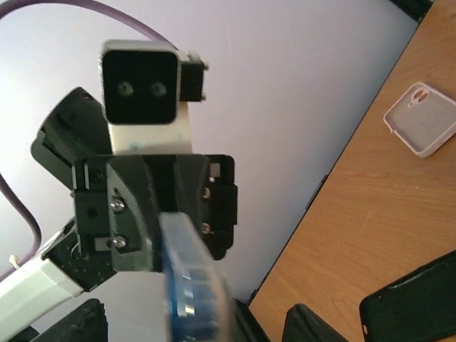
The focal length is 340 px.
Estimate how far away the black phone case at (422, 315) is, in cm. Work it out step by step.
True span ≈ 7.7 cm
Edge pixels: (407, 275), (432, 341)
Span in pixels = √((432 - 407)² + (341 - 275)²) = 71 px
Depth = focal length · true span / span in pixels = 340 · 7.7 / 71 = 36.9 cm
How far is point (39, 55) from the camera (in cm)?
60.0
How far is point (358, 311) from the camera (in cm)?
42.0
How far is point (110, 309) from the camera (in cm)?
71.4
